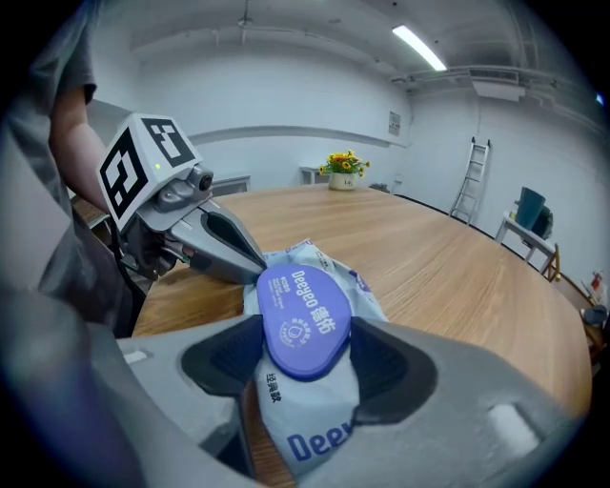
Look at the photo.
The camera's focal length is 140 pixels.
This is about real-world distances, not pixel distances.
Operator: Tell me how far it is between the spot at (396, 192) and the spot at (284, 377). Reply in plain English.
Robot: roughly 453.2 cm
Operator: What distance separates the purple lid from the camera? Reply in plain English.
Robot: Depth: 10.0 cm.
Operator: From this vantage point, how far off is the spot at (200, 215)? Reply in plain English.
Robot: I'd say 12.4 cm.
